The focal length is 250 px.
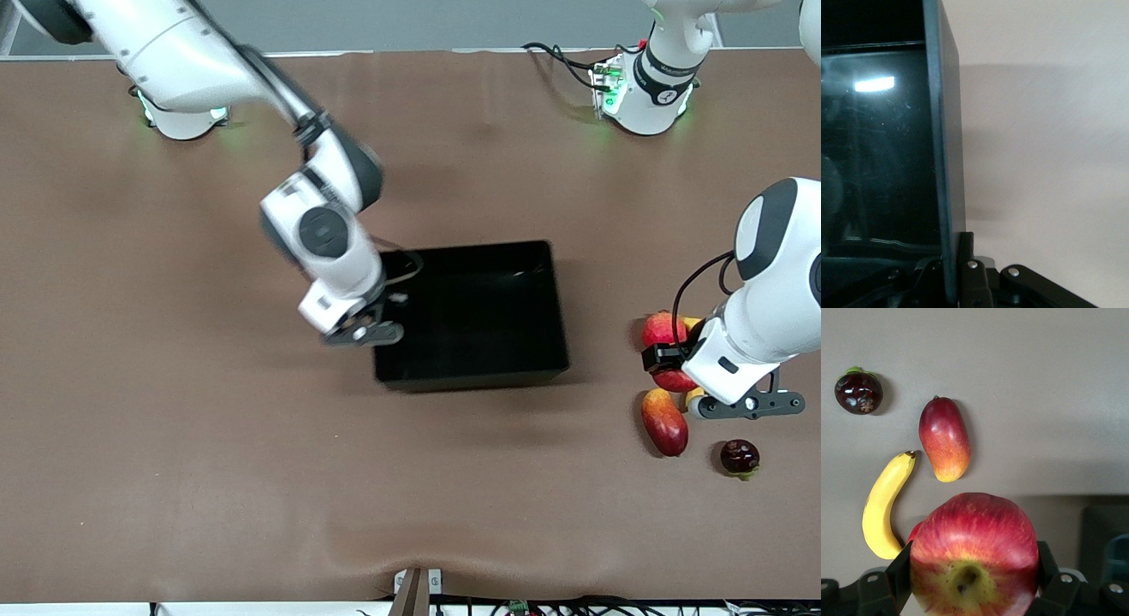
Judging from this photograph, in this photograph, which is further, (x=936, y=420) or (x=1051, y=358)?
(x=1051, y=358)

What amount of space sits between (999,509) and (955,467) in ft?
0.750

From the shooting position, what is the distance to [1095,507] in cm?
37.8

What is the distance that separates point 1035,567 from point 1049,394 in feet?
0.997

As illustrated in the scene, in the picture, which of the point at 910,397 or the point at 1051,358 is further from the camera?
the point at 910,397

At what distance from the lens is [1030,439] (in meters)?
0.386

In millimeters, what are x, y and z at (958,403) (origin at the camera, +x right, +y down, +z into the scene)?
(-25, -89, 387)

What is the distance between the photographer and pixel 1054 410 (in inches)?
14.75

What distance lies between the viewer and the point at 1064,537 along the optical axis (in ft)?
1.342

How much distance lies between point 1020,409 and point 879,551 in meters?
0.319

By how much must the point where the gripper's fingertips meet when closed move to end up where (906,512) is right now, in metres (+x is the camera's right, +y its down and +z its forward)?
(-0.117, 0.021, 0.265)

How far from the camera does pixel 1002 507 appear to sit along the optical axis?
0.136 metres

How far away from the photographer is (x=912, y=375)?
15.19 inches

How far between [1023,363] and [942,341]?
124 millimetres

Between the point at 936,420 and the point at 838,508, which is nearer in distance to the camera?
the point at 936,420

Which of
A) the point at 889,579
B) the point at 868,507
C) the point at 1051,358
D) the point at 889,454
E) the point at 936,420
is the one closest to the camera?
the point at 889,579

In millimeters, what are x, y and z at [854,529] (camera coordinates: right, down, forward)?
(-208, 116, 443)

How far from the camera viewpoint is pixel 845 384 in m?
0.348

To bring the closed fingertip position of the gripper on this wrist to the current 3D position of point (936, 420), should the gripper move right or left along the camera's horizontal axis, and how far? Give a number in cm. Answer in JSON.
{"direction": "left", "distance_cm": 5.3}

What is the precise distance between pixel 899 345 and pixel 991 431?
187 millimetres

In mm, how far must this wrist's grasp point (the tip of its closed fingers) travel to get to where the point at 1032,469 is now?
253

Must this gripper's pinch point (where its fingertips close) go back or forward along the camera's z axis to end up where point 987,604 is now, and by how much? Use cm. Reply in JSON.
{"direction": "back", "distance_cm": 4.4}

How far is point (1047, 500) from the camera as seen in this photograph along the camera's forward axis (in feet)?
1.315

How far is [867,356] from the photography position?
0.387 metres

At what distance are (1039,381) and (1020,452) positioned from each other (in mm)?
111

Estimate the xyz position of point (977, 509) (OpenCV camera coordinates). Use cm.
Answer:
(0.2, 2.5, 13.2)

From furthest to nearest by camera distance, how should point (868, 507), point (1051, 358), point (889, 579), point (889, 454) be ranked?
point (889, 454) > point (868, 507) > point (1051, 358) > point (889, 579)
